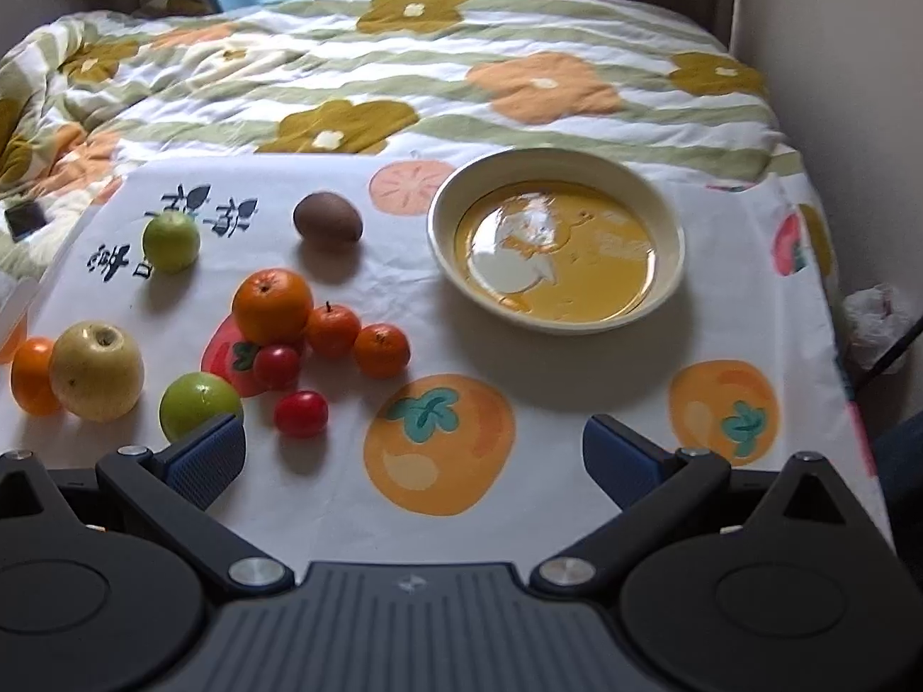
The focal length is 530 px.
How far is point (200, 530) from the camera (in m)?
0.066
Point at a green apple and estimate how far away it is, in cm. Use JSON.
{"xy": [171, 241], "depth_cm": 41.1}
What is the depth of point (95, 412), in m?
0.309
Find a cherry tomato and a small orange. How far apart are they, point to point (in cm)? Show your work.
Cherry tomato: pixel (276, 367), depth ≈ 33.9 cm
Small orange: pixel (32, 374), depth ≈ 31.8 cm
Gap across the image ≈ 19.5 cm
Depth gap = 33.9 - 31.8 = 2.1 cm
Straight-line distance = sqrt(gap across the image^2 + depth gap^2) = sqrt(19.5^2 + 2.1^2) = 19.6 cm
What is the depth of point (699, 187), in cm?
44.6
